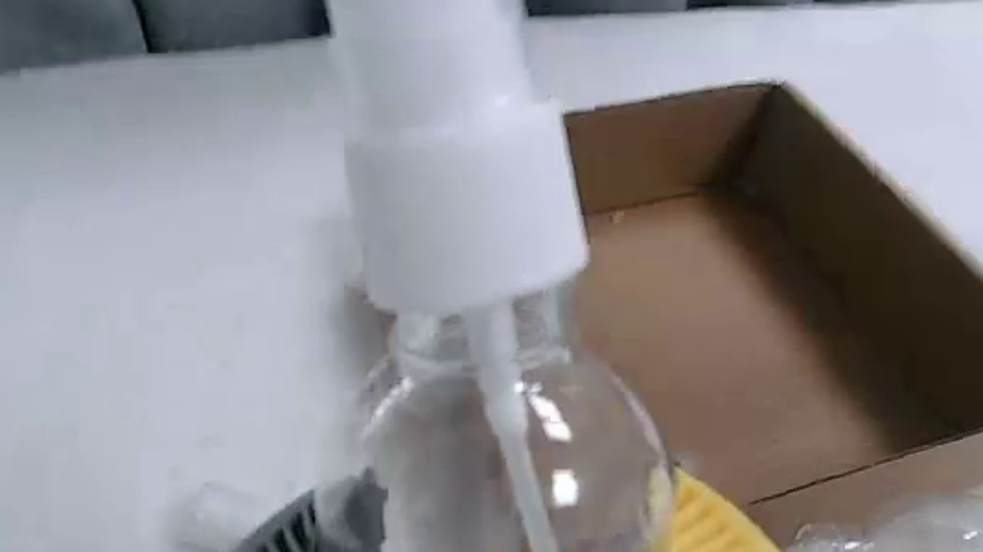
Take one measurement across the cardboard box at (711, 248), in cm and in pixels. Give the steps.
Real span ≈ 17.4 cm
Opposite edges: (574, 114), (957, 488)
Span in pixels = √((957 − 574)² + (488 − 114)²) = 535 px
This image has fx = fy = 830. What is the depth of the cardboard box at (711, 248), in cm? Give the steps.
Depth = focal length × real span / span in pixels = 830 × 17.4 / 535 = 27.0 cm
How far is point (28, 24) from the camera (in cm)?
38.9
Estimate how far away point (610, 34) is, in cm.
42.7
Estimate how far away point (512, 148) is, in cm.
8.4
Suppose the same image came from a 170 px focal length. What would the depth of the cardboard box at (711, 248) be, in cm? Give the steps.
Depth = focal length × real span / span in pixels = 170 × 17.4 / 535 = 5.5 cm
